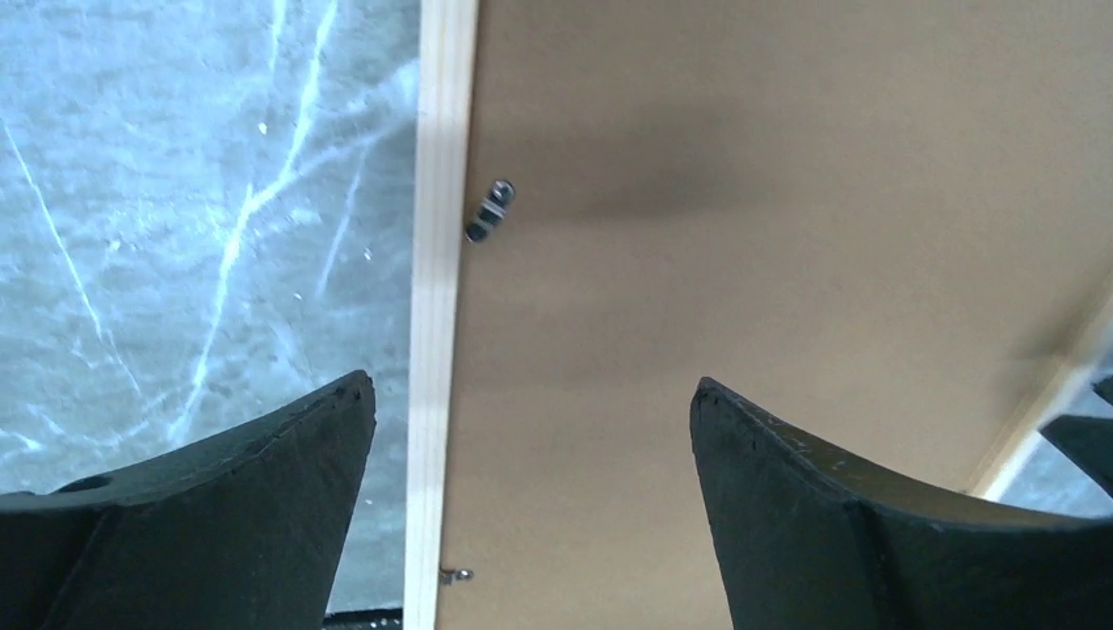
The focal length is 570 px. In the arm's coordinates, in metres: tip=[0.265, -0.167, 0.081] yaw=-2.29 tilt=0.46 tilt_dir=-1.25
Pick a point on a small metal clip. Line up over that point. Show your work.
Small metal clip: pixel (488, 217)
Going straight down, the gripper lands at: (492, 276)
Gap right in the image ≈ -0.001 m
Gap up in the image ≈ 0.023 m
Image right, in the arm's axes = (cos(yaw), sin(yaw)) = (cos(-2.29), sin(-2.29)) = (-0.659, -0.752)
Image up, in the arm's axes = (-sin(yaw), cos(yaw)) = (0.752, -0.659)
Move = gap right × image right + gap up × image up = -0.001 × (-0.659, -0.752) + 0.023 × (0.752, -0.659) = (0.018, -0.014) m
New position = tip + move = (0.265, -0.167) + (0.018, -0.014) = (0.283, -0.181) m
Length of the move = √(0.018² + (-0.014)²) = 0.023 m
Lined up before moving (within 0.02 m)? 0.023 ≥ 0.02, so no
